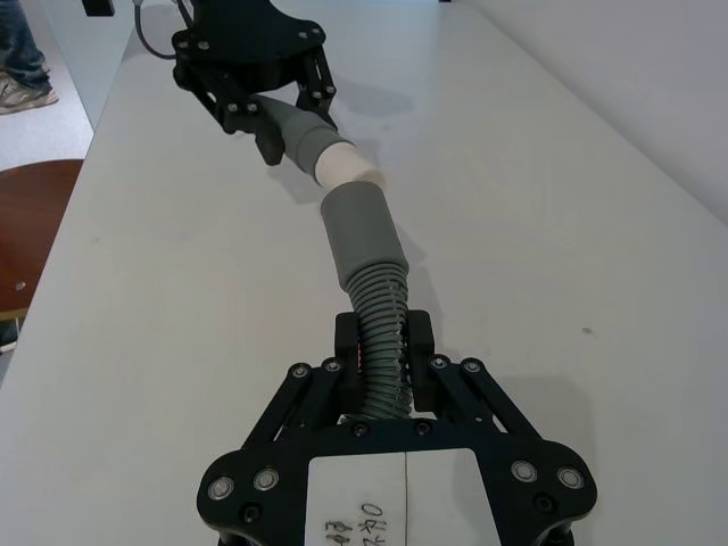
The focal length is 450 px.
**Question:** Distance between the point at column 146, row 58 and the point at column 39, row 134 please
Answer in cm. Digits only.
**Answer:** 121.8

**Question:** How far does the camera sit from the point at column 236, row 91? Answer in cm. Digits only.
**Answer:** 23.5

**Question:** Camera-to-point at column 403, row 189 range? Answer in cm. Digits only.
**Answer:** 34.5

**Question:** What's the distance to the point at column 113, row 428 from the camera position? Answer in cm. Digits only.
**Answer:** 21.5

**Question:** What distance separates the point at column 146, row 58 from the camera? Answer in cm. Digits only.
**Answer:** 50.1

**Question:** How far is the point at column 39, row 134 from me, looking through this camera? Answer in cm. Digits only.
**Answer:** 140.6

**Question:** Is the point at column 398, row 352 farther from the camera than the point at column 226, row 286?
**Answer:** No

